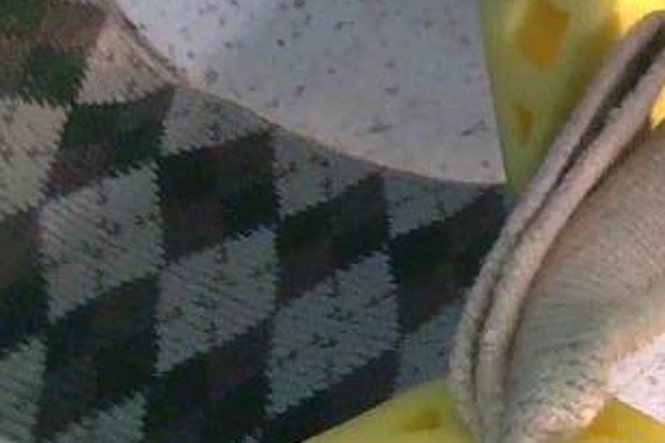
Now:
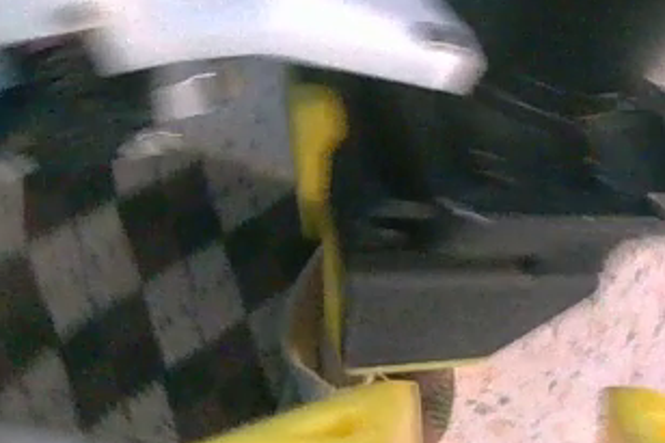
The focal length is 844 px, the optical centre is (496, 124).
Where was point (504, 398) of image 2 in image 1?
out of view
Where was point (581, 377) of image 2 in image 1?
out of view
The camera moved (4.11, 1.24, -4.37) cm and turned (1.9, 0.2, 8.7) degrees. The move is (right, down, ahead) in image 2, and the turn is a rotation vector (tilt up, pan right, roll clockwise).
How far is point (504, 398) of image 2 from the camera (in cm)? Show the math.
In image 1: out of view, so can't triangulate
Depth ≈ 22.7 cm
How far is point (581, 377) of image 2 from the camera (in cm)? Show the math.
In image 1: out of view, so can't triangulate
Depth ≈ 23.3 cm
